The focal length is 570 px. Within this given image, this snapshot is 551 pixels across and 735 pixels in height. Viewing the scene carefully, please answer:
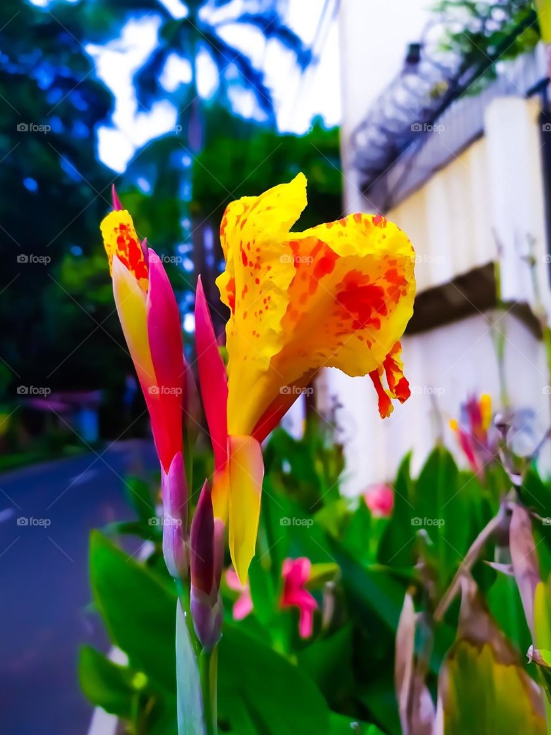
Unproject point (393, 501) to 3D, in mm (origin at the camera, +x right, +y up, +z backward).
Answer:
(150, -171, -735)

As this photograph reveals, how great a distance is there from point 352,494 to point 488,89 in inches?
28.9

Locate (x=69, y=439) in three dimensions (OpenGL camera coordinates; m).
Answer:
(-0.25, -0.09, -0.71)

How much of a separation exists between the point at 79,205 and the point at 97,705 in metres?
0.57

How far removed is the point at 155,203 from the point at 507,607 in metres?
0.64

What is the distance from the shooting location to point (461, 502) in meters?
0.65

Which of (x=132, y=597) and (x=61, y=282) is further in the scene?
(x=61, y=282)

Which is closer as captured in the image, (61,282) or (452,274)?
(61,282)

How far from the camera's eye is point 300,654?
53 centimetres

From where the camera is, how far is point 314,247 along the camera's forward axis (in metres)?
0.31

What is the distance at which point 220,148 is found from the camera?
0.81m

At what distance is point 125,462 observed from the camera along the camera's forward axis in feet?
2.43

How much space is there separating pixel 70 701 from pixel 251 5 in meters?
0.94

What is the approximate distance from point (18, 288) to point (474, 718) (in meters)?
0.64

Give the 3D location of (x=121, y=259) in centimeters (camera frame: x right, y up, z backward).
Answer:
(-9, 6, -32)

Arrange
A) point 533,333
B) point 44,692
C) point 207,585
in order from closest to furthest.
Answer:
1. point 207,585
2. point 44,692
3. point 533,333

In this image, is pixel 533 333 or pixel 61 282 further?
pixel 533 333

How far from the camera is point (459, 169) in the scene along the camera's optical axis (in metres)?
0.99

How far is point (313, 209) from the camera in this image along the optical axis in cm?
87

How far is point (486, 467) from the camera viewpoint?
753 mm

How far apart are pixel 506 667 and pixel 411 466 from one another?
0.63 m

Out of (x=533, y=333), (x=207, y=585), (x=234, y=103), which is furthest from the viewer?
(x=533, y=333)

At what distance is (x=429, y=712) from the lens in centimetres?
36
